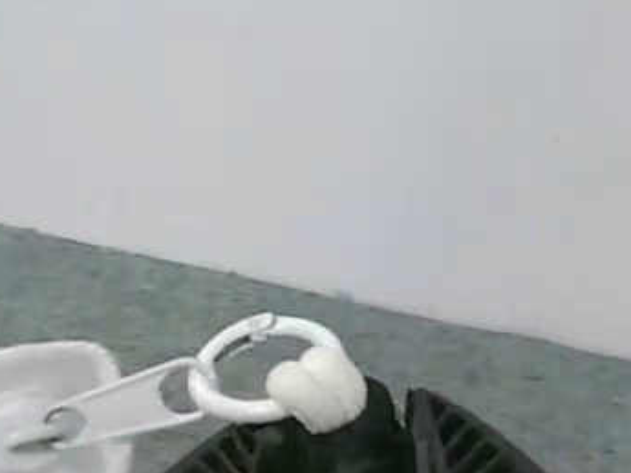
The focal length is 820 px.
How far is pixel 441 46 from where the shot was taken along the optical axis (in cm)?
39.0

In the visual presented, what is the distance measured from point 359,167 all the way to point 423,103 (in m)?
0.050

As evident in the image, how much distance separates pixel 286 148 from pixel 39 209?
0.157 m

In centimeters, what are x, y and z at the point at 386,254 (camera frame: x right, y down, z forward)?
(3.9, 1.0, 45.5)

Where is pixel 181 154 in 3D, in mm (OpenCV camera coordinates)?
(-71, -44, 455)

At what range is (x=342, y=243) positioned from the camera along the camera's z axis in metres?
0.458

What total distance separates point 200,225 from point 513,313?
18.4cm

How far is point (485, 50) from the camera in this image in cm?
38.6

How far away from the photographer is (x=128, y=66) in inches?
17.22

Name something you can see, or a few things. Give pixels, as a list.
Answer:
- slider (42,433)
- white ring (262,364)

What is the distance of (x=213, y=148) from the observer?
449 millimetres

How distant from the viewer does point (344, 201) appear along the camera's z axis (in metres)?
0.445

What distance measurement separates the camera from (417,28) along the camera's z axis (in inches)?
15.30

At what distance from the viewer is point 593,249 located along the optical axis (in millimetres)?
424

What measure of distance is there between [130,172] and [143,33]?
0.263ft
